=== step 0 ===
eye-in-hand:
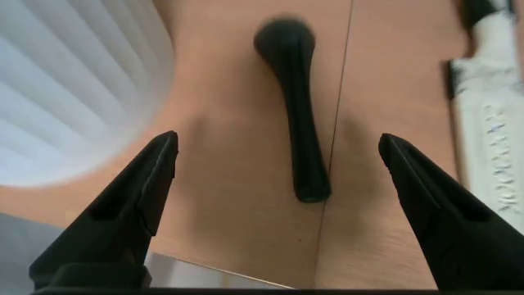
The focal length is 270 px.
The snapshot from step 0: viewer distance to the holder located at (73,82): 0.135 meters
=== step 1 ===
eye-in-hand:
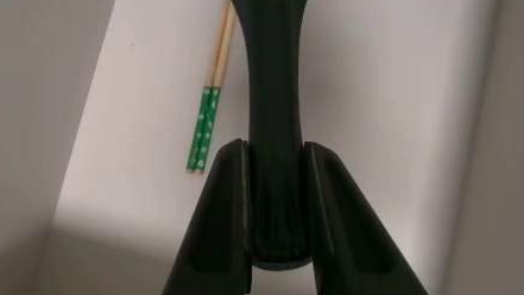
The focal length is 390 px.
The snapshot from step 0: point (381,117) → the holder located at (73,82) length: 0.209 meters
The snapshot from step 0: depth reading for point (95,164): 0.210 meters
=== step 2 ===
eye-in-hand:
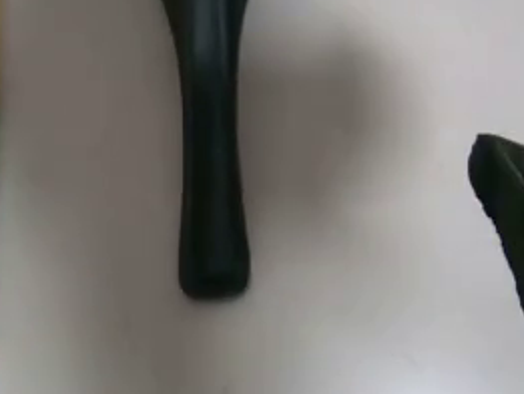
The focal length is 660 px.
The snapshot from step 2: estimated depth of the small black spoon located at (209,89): 0.201 meters
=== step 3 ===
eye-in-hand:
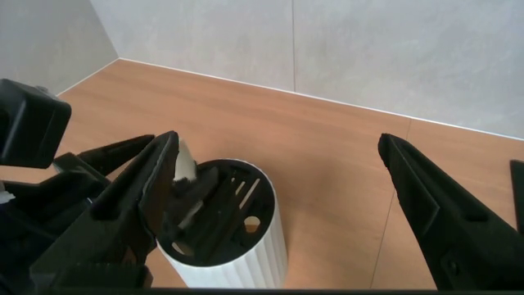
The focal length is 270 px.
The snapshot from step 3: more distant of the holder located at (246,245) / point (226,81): Point (226,81)
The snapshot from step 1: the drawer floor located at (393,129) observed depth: 0.344 meters
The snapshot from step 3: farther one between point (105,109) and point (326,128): Point (105,109)
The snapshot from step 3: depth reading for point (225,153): 0.689 meters
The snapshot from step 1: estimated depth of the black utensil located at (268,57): 0.133 meters
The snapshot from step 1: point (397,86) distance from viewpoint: 0.350 meters
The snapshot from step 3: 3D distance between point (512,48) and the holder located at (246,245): 0.635 meters
